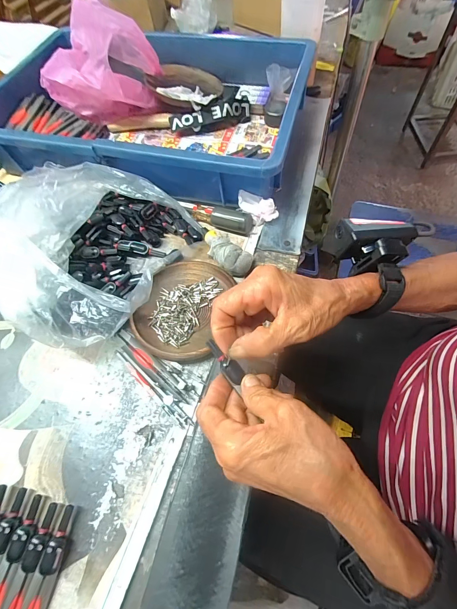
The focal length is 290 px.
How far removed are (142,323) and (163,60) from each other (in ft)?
1.50

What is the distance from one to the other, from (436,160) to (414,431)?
1482 millimetres

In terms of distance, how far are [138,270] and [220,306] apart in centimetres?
18.3

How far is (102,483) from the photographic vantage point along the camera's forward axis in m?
0.25

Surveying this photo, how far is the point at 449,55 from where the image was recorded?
138.9 cm

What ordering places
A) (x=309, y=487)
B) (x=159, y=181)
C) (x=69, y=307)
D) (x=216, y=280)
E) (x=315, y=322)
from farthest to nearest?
(x=159, y=181) → (x=216, y=280) → (x=69, y=307) → (x=315, y=322) → (x=309, y=487)

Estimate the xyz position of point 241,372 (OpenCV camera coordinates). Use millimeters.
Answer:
(12, 55, 225)

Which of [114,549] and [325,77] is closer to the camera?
[114,549]

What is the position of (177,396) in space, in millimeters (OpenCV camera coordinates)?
(-45, 86, 267)

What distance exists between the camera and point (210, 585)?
19.4cm

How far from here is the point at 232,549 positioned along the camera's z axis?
8.00 inches

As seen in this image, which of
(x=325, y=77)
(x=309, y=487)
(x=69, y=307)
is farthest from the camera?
(x=325, y=77)

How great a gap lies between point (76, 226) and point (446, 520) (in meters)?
0.44

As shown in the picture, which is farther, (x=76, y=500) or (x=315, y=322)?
(x=76, y=500)

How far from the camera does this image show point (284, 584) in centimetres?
31.1

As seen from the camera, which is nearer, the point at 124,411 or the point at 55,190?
the point at 124,411

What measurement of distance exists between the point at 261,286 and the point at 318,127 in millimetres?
378

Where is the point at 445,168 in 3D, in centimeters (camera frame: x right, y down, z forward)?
(98.6, -60.9, 126.3)

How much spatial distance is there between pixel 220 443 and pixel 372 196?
4.576ft

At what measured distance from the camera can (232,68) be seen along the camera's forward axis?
486 millimetres

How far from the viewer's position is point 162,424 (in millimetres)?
267

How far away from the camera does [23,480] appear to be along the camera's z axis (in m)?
0.26

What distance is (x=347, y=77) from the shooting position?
1.35 metres
